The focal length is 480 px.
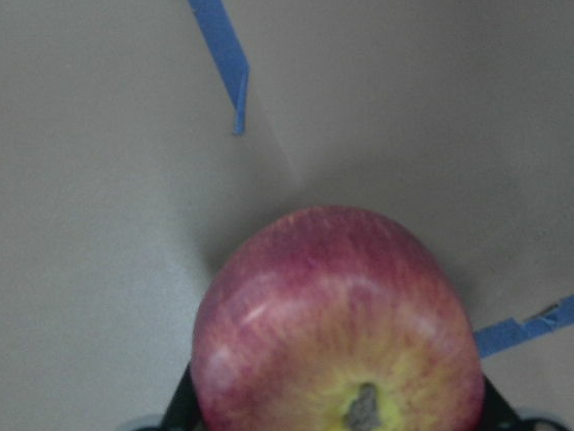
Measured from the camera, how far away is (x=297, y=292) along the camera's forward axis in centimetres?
11.3

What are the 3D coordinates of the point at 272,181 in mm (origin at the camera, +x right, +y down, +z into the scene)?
(-5, -12, 160)

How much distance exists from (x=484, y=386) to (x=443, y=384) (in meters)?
0.02

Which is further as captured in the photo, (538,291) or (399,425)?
(538,291)

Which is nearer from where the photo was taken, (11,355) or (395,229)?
(395,229)

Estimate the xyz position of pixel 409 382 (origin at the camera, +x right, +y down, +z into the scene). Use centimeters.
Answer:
(2.9, 3.9, 11.3)

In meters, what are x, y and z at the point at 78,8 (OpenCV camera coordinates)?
(-0.068, -0.067, 0.154)

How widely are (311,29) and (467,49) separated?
5.0 cm

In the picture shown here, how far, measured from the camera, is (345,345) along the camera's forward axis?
0.11 m

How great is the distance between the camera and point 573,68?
0.484ft

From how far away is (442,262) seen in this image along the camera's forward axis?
0.16m

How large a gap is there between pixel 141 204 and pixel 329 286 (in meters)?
0.08

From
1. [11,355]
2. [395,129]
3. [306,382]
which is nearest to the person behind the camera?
[306,382]

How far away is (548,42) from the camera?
14.7 centimetres

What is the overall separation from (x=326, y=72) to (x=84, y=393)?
14.5cm

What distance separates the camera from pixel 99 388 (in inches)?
7.04

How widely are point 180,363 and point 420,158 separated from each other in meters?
0.11

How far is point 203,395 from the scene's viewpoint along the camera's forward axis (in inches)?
4.71

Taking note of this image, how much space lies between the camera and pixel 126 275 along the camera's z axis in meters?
0.17

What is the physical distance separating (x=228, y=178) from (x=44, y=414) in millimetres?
115

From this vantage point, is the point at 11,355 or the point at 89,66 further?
the point at 11,355

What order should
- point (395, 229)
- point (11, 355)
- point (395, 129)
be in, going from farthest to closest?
point (11, 355) → point (395, 129) → point (395, 229)

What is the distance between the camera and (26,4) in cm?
15.5
